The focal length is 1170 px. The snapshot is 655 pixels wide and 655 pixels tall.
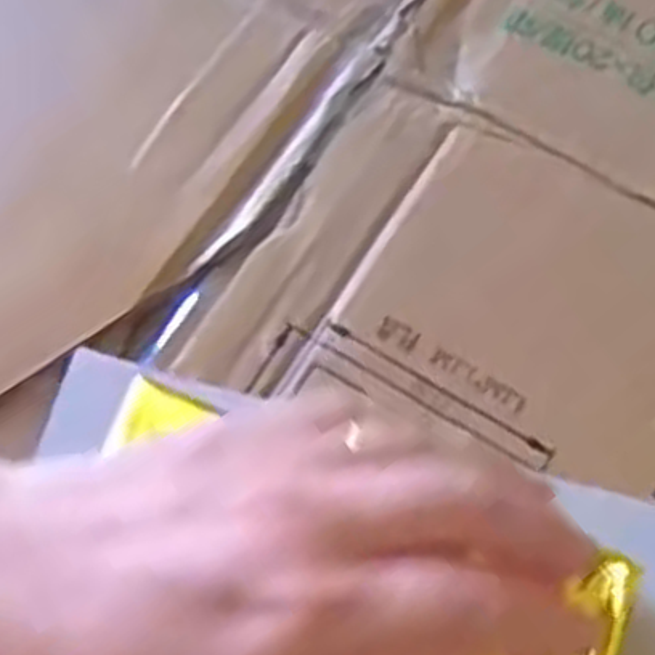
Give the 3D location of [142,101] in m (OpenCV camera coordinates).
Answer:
(-0.059, -0.072, 0.367)

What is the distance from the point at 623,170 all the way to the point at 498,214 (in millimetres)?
43

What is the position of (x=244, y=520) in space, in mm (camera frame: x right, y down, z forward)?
(-16, 37, 225)

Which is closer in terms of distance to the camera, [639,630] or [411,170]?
[639,630]

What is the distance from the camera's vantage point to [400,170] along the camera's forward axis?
1.183 ft

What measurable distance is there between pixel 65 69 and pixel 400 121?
11.0cm

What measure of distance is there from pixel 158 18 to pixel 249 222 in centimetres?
8.3

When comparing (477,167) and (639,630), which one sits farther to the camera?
(477,167)

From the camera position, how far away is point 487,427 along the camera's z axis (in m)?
0.33

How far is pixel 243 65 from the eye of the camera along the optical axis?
0.37 metres

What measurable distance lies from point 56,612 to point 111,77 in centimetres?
20.4

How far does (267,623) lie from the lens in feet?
0.71

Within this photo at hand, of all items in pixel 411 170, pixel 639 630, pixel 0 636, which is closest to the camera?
pixel 0 636

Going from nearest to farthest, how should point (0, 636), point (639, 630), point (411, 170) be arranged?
point (0, 636) < point (639, 630) < point (411, 170)

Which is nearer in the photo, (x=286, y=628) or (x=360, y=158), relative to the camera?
(x=286, y=628)

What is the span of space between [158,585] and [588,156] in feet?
0.68

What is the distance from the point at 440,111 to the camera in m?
0.37

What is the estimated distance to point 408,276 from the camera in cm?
34.5

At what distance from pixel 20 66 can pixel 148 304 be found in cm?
9.5

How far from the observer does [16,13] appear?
0.38 m

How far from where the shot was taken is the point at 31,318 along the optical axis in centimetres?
33.6

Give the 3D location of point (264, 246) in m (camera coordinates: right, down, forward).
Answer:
(-0.019, -0.025, 0.350)

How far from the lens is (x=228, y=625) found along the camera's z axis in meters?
0.22
